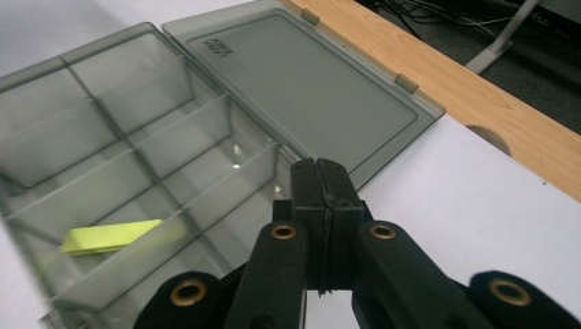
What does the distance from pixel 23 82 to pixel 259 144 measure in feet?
0.51

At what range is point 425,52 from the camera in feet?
1.06

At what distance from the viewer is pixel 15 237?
13.7 cm

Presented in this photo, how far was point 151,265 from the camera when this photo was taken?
0.536 ft

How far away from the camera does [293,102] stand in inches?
9.60

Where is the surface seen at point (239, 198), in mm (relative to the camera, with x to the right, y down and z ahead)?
(-32, 21, 188)

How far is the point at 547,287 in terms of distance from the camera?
0.602ft

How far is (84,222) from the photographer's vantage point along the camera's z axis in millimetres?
175

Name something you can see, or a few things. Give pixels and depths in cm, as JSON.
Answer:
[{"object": "divider", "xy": [124, 252], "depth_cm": 13.6}, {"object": "lid", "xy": [302, 88], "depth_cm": 25.2}]

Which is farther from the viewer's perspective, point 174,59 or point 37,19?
point 37,19

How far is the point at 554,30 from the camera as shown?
1.46m

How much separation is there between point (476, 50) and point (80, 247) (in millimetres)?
1672

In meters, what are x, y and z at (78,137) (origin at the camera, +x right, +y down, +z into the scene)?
(-0.136, -0.017, 0.191)

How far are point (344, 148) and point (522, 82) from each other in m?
1.48

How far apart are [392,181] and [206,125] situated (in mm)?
136

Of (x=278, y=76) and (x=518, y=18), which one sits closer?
(x=278, y=76)

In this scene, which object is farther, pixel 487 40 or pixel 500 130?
pixel 487 40

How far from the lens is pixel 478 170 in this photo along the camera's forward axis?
0.23m
